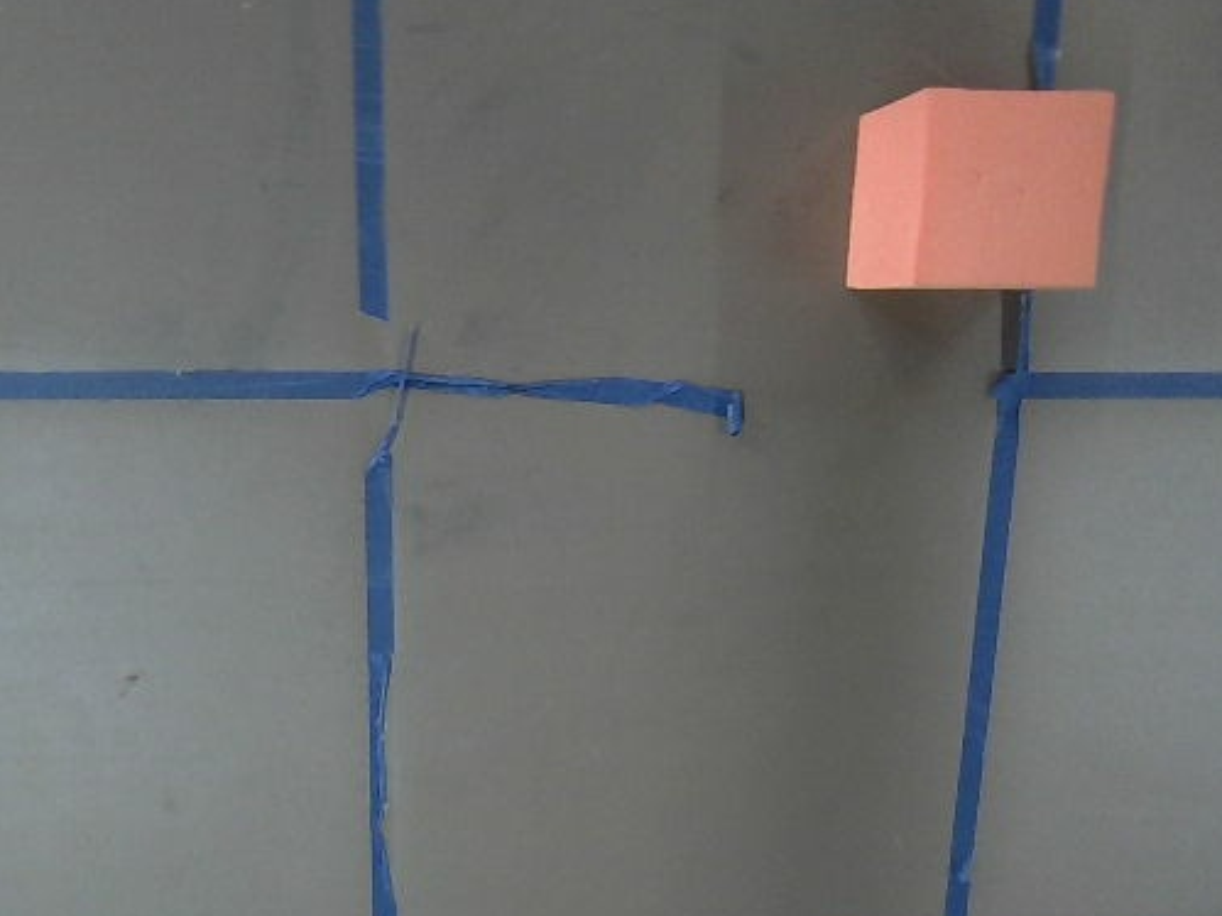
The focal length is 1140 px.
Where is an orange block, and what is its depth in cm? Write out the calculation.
Location: (978, 189)
Endpoints: (855, 188), (1105, 188)
Span in pixels = 1105 - 855 = 250 px
Real span ~ 8.0 cm
Distance = focal length * real span / span in pixels = 1140 * 8.0 / 250 = 36.5 cm
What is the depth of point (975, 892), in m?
0.472
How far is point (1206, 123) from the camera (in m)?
0.411
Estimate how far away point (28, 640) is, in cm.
41.8
